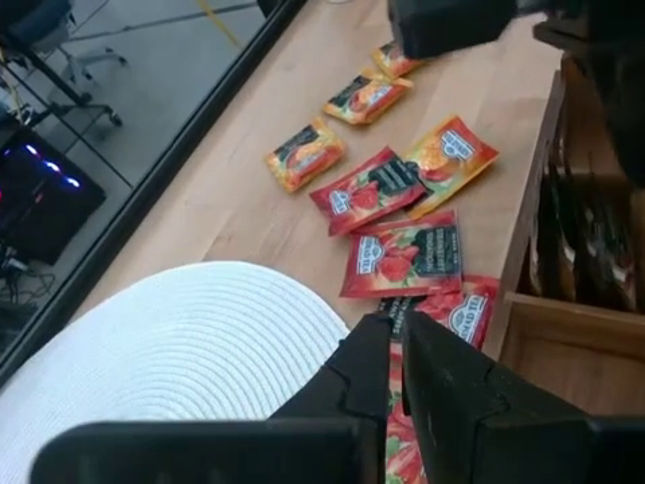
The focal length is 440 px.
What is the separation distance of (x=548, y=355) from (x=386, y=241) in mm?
124

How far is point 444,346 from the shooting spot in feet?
0.266

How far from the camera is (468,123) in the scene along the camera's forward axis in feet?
1.092

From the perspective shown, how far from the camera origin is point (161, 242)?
41.2cm

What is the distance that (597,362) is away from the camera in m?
0.194

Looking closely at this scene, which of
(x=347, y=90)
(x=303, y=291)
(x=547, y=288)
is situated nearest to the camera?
(x=547, y=288)

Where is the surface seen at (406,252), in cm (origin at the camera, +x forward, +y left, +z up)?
(27.9, -5.5, -0.7)

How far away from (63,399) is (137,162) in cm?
227.2

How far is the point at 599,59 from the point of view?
13.1cm

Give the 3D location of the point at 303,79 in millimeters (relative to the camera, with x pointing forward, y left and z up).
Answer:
(477, 20, 176)

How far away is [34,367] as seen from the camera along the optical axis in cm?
37.4

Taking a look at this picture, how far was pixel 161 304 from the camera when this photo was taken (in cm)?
35.7

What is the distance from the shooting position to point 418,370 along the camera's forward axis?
0.085m

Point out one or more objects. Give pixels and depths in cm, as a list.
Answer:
- large white disc [157, 363]: 32.2 cm

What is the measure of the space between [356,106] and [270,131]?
0.319 feet

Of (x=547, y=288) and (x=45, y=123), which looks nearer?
(x=547, y=288)

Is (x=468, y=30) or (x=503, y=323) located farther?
(x=503, y=323)

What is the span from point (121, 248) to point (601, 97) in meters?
0.414
